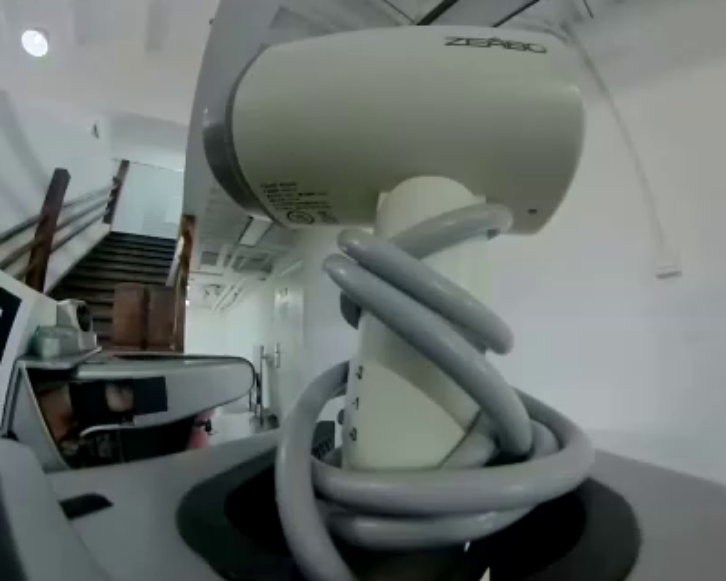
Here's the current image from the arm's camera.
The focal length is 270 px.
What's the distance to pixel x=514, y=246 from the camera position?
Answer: 43.3in
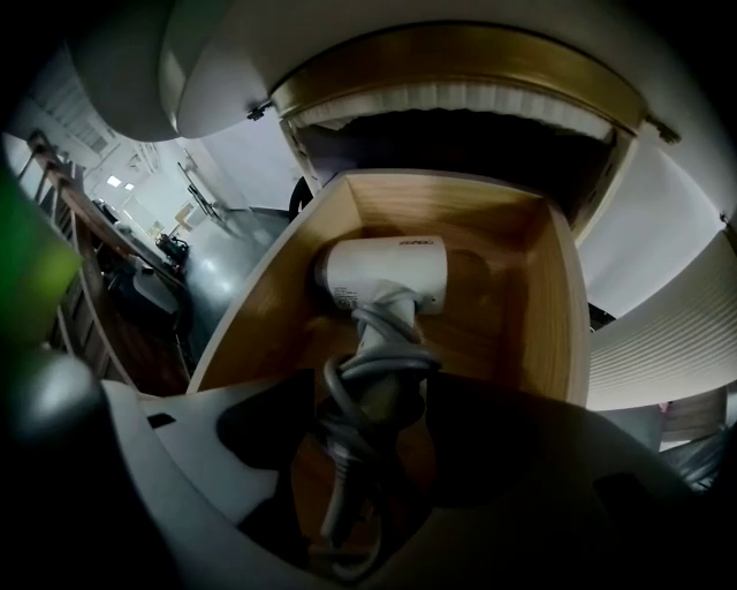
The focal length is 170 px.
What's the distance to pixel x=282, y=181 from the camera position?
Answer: 42.2in
